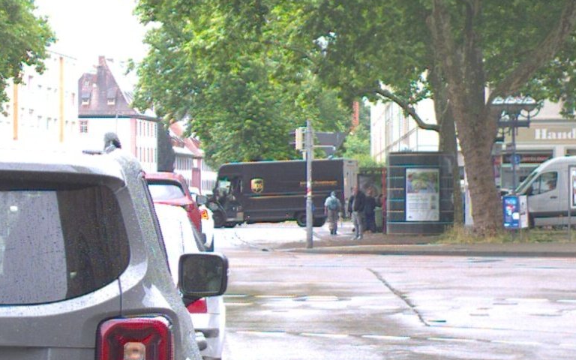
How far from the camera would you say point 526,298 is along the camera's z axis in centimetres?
3328

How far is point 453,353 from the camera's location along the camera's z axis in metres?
24.8

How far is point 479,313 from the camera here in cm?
3035

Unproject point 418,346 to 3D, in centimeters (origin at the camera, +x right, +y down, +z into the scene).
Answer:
(131, 165, 2579)

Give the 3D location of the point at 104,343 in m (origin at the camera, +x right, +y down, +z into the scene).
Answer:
(-0.51, 0.45, 7.10)

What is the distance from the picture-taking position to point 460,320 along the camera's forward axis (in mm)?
29670

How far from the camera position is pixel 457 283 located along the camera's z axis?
37118mm

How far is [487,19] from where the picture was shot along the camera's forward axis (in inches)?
3101

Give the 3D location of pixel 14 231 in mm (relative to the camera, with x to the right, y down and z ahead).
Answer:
(-767, 143, 7189)

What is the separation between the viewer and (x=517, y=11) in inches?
3017

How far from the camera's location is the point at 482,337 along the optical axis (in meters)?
26.8

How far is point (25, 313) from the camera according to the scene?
688 cm
